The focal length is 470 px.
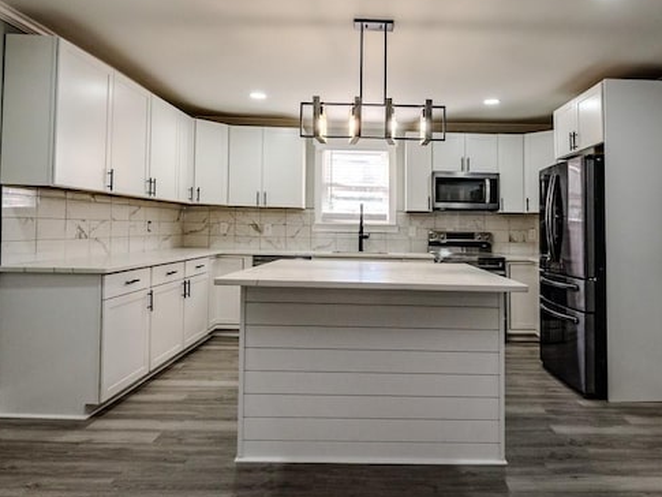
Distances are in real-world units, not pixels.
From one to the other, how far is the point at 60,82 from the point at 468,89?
3.12 meters

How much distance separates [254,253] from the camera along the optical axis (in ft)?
16.5

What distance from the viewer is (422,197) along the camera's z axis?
207 inches

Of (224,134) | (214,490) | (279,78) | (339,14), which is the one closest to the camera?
(214,490)

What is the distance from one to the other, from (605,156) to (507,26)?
3.89 feet

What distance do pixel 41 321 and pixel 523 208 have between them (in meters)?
4.57

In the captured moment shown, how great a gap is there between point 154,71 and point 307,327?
273 centimetres

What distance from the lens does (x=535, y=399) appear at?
3.25m

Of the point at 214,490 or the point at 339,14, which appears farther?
the point at 339,14

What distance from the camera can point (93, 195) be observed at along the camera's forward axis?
12.8ft

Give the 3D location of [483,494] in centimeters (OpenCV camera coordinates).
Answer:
(67, 108, 202)

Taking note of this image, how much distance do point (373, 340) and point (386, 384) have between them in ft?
0.76

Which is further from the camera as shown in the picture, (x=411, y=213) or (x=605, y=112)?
(x=411, y=213)

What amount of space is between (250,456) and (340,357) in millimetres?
668

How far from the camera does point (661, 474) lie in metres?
2.18

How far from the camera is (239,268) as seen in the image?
5.09 metres

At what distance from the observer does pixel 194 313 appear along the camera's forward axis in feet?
14.7

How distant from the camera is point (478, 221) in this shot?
5.52 meters

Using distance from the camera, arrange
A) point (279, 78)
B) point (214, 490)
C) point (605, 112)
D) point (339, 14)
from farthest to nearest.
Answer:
point (279, 78) → point (605, 112) → point (339, 14) → point (214, 490)

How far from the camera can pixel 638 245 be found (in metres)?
3.27

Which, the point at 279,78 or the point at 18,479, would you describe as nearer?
the point at 18,479

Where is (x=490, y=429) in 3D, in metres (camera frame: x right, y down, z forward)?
(0.80, 0.91, 2.32)

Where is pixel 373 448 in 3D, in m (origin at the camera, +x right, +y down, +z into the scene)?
(0.21, 1.01, 2.34)
